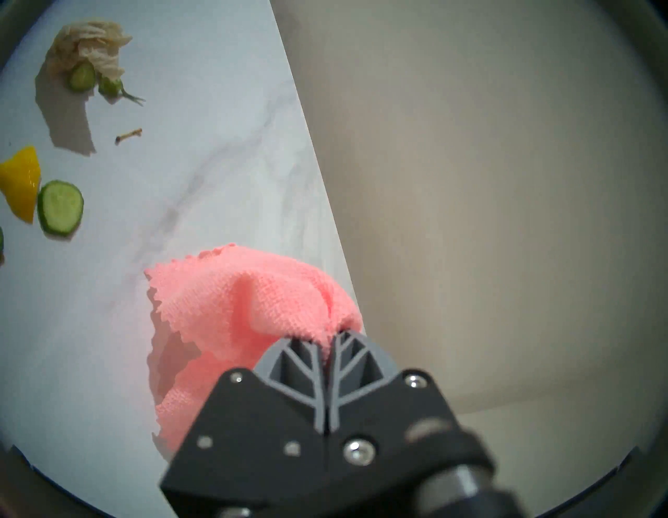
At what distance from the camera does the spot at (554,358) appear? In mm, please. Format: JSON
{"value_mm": 862}
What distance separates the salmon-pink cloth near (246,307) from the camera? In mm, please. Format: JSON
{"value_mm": 116}
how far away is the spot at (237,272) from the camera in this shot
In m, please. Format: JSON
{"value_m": 0.12}
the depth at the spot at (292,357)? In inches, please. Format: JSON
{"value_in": 3}
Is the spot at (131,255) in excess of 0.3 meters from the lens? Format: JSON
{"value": false}
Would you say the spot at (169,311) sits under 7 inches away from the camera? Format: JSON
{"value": true}
